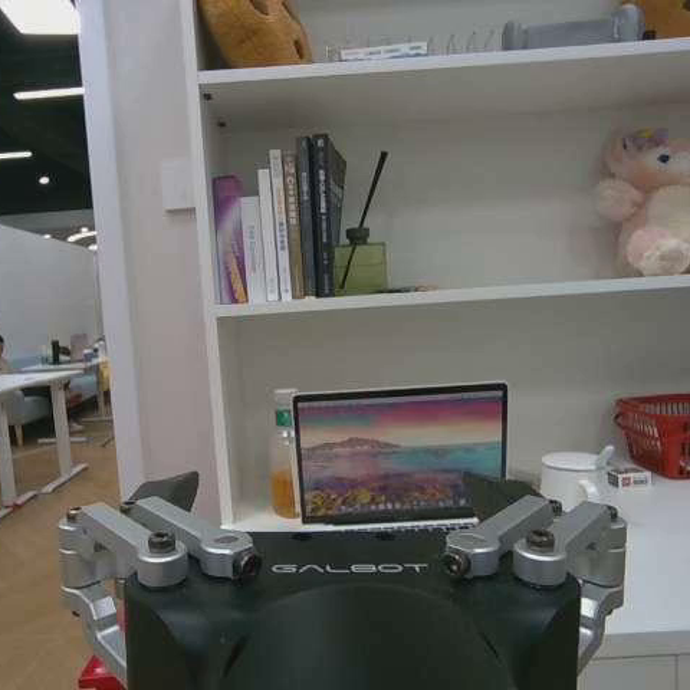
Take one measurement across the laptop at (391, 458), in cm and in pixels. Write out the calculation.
Physical span ≈ 29.6 cm
Opposite edges: (298, 463), (505, 454)
Apparent span = √((505 − 298)² + (463 − 454)²) = 207 px
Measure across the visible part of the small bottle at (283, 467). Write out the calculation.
Physical span ≈ 20.4 cm
Opposite edges: (283, 390), (283, 516)
Apparent span = 516 − 390 = 126 px
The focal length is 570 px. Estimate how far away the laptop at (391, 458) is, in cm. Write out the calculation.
Distance = focal length × physical span / apparent span = 570 × 29.6 / 207 = 81.5 cm
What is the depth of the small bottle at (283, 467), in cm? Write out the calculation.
Distance = focal length × physical span / apparent span = 570 × 20.4 / 126 = 92.3 cm
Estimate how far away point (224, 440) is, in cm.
88.0
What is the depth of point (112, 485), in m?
3.621
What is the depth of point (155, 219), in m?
1.102
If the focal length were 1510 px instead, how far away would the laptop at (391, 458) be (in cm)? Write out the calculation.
Distance = focal length × physical span / apparent span = 1510 × 29.6 / 207 = 215.9 cm
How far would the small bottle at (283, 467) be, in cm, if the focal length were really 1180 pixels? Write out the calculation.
Distance = focal length × physical span / apparent span = 1180 × 20.4 / 126 = 191.0 cm
